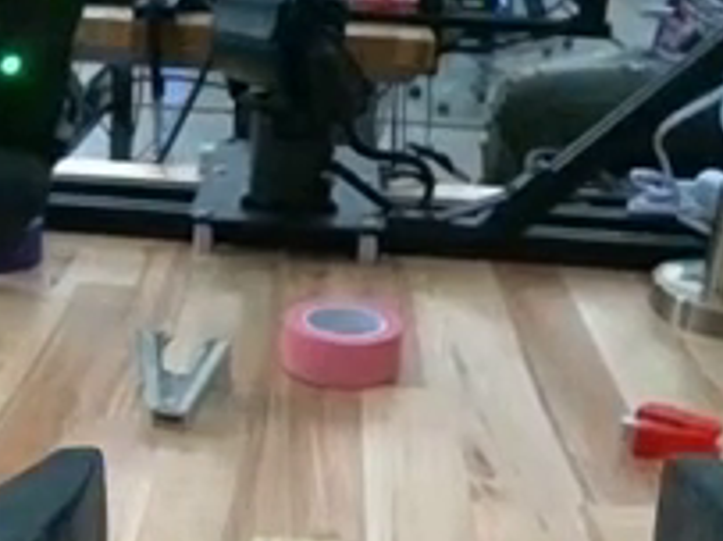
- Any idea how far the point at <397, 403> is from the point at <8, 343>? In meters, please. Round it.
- 0.21m
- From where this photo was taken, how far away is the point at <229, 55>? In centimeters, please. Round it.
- 73cm
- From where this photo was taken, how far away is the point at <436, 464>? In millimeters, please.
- 528mm
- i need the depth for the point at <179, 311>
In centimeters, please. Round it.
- 68cm
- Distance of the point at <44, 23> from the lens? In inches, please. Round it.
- 23in
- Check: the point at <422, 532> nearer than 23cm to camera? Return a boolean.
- False
